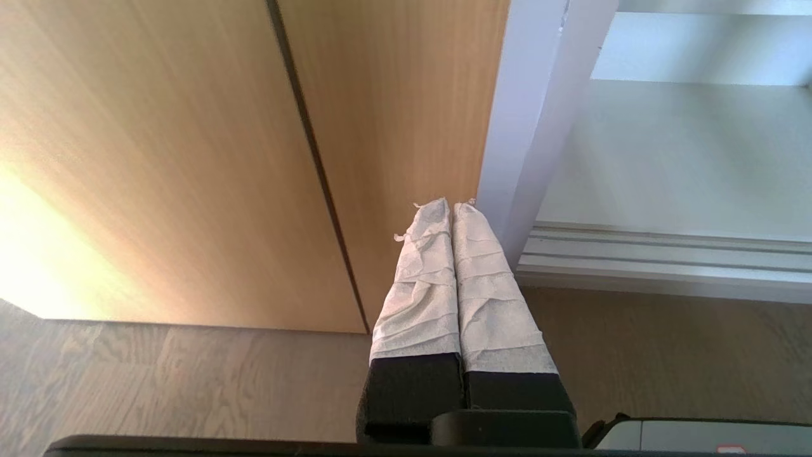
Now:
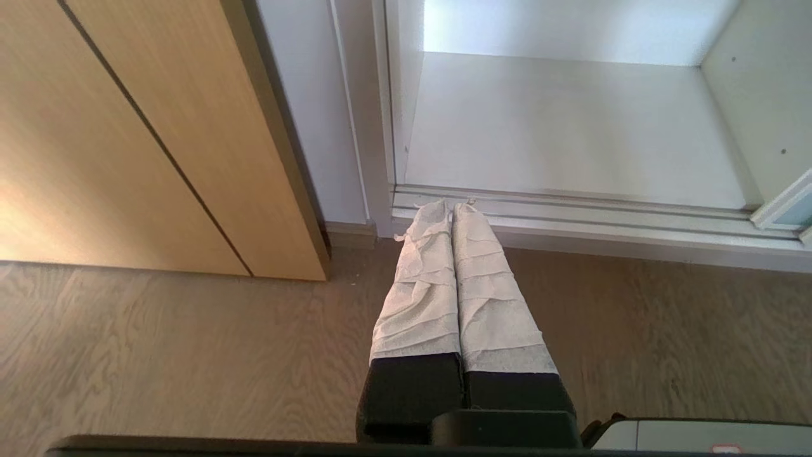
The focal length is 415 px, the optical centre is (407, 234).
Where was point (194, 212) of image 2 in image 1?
[336, 280]
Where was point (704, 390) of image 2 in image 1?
out of view
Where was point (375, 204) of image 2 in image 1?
[505, 254]
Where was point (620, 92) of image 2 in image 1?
[726, 116]
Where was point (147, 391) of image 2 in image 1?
out of view
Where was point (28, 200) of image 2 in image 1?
[148, 270]
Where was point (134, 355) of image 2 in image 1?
[251, 428]
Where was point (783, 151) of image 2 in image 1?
out of view
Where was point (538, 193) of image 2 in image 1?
[665, 233]
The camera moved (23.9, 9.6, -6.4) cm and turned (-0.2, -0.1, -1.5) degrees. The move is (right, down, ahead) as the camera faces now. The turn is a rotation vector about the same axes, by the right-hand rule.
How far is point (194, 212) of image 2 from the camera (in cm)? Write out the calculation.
Match in image 1: (336, 280)
Lens distortion: small
With the camera's turn undone = (336, 280) rotated by (0.2, 0.1, 1.5) degrees = (336, 277)
Disparity in x = 336 - 194 = 142 px
Pixels from centre = 336 - 407 = -71 px
Depth = (focal length × move right - pixels from centre × move ahead) / disparity = (415 × 23.9 - (-71) × (-6.4)) / 142 = (9918.5 - 454.4) / 142 = 9464.1 / 142 = 66.6 cm
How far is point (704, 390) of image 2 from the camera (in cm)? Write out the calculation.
Match in image 1: out of view, so can't triangulate
Depth ≈ 72.8 cm
